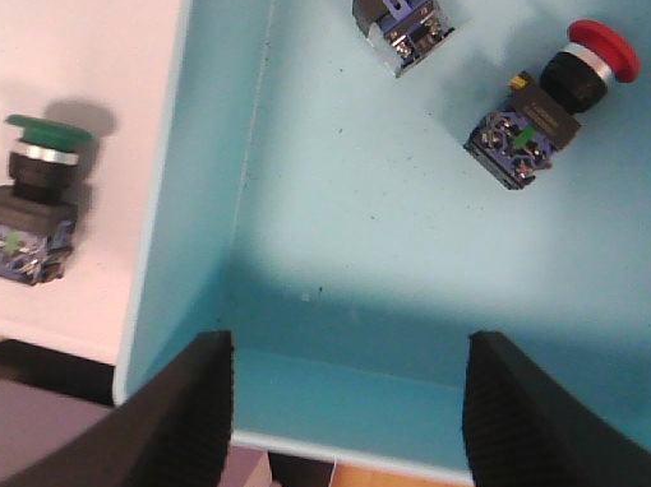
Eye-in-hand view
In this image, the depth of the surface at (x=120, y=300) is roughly 33 centimetres.
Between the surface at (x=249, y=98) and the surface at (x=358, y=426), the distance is 16 centimetres.
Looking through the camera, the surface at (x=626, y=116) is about 31 centimetres away.
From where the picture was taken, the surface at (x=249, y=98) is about 31 centimetres away.
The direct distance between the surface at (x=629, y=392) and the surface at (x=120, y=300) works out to 26 centimetres.
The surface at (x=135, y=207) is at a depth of 33 centimetres.
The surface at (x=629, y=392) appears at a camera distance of 31 centimetres.
